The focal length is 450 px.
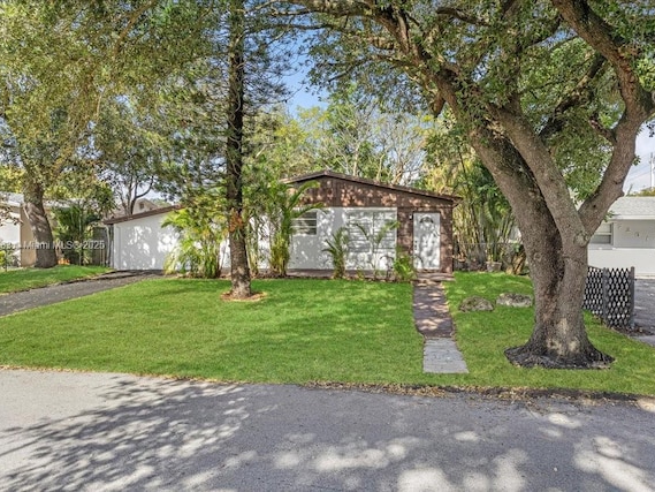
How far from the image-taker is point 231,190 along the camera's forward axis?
35.2ft

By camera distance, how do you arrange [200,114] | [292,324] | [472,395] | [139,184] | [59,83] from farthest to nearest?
[139,184] → [200,114] → [292,324] → [59,83] → [472,395]

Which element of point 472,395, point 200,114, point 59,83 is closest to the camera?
point 472,395

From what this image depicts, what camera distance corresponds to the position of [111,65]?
6360 mm

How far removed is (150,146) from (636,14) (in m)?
10.2

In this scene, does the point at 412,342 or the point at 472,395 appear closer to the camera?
the point at 472,395

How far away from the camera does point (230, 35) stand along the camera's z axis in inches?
317

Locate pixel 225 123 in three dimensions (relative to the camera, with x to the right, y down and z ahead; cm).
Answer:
(-233, -277, 1032)

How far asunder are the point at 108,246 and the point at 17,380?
1683 cm

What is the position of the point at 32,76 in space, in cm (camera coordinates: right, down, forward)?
(-451, -259, 694)

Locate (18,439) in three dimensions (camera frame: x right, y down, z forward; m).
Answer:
(-2.62, 1.64, 3.86)

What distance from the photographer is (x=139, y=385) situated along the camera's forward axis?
16.9 ft

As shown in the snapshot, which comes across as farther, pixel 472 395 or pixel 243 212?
pixel 243 212

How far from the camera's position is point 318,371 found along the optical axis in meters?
5.50

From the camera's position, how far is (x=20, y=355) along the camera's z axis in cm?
624

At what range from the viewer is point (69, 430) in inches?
158

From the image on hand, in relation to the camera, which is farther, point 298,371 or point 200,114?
point 200,114

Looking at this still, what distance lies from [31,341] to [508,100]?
768 cm

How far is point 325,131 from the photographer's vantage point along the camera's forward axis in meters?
28.3

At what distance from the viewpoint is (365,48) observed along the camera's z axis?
26.2 ft

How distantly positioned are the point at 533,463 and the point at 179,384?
12.2 feet

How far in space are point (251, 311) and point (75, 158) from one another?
12.1 m

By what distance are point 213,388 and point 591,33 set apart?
571 cm
